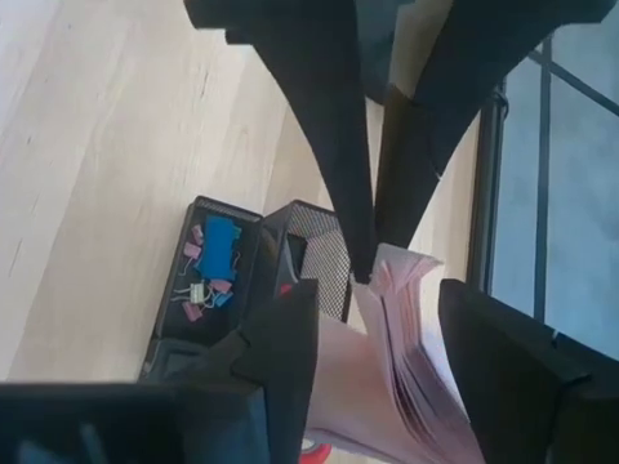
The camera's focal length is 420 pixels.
Between the spot at pixel 225,212 and the spot at pixel 552,183, the one that lies farther from the camera is the spot at pixel 552,183.
The camera is separated from the blue eraser near 219,245 by 32.7 cm.
Looking at the spot at pixel 512,84 and the spot at pixel 352,431, what sits nearer the lens is the spot at pixel 352,431.
The spot at pixel 277,250 and the spot at pixel 123,85 differ in depth, and the closer of them is the spot at pixel 277,250.
From where the picture was taken, the spot at pixel 147,358 is about 30.2 cm away.
The distance of the spot at pixel 277,250 from the blue eraser near 219,245 is about 6.5 cm.
